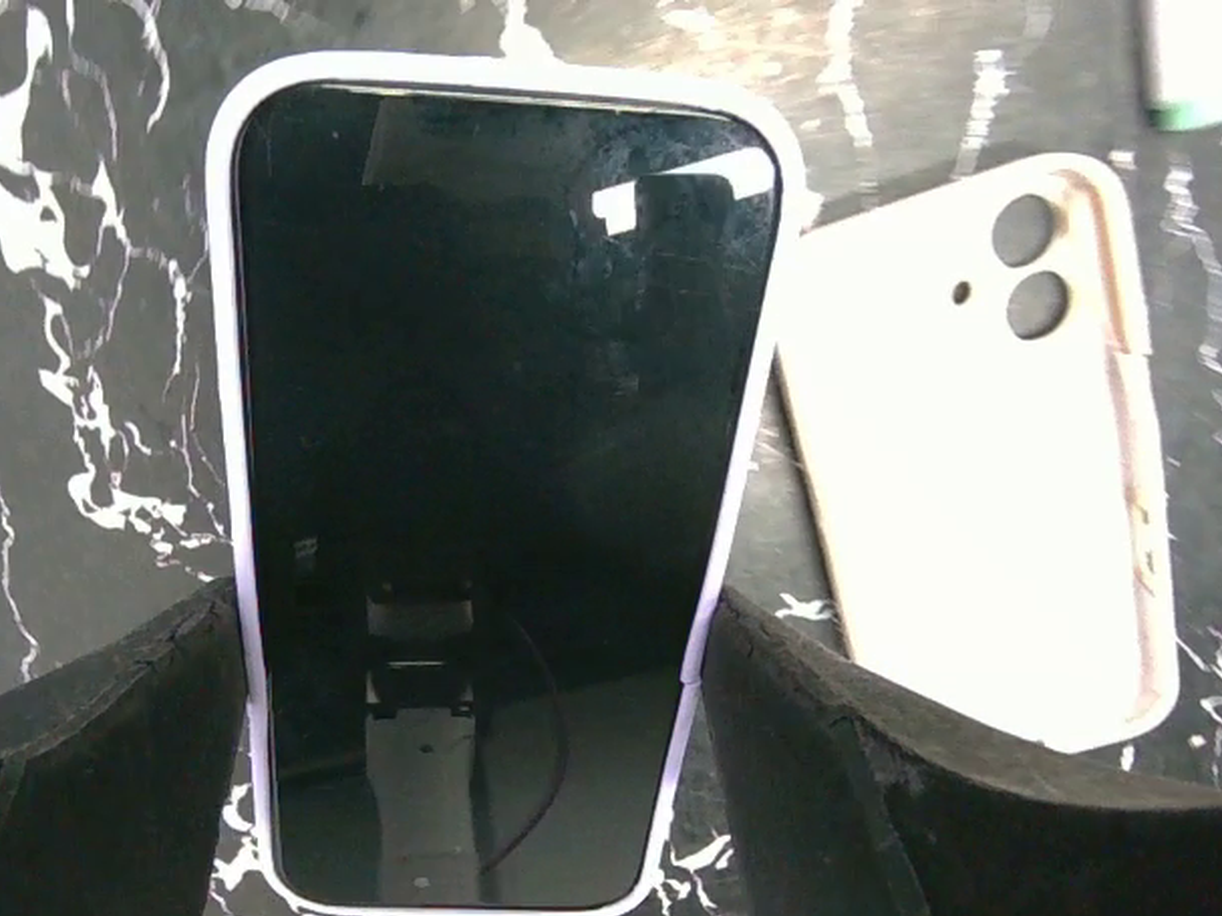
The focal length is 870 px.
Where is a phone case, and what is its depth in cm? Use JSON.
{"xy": [977, 431], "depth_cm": 20.8}
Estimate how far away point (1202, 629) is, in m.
0.23
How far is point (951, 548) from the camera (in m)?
0.22
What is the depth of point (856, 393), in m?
0.21
